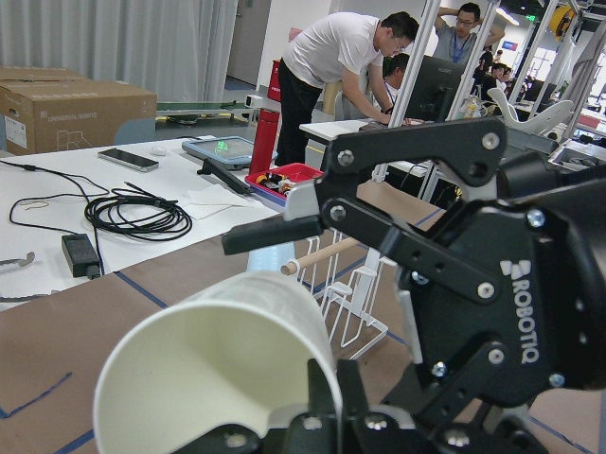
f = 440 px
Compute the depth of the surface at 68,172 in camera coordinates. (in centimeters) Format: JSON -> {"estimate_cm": 115.2}
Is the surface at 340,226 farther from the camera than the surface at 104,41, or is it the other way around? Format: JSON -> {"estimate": "surface at 104,41"}
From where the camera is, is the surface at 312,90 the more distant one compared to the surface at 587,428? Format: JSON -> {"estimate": true}
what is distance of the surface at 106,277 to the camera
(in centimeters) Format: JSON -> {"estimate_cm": 68.8}
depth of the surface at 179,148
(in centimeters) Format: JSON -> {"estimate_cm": 150.5}
